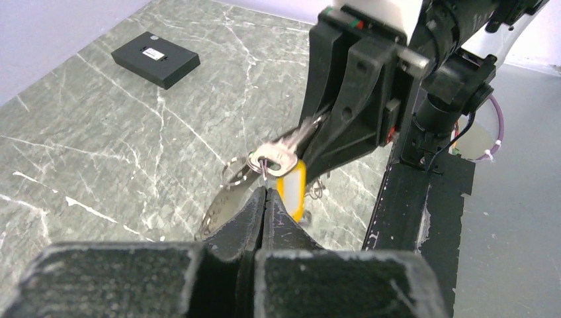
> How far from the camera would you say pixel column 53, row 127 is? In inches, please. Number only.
20.2
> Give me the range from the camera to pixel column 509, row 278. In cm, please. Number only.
35.9
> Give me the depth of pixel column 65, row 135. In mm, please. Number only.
501
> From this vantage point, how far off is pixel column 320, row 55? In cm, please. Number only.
18.4
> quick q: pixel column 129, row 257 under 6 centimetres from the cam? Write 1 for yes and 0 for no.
1
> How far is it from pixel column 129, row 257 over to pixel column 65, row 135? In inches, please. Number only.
23.4
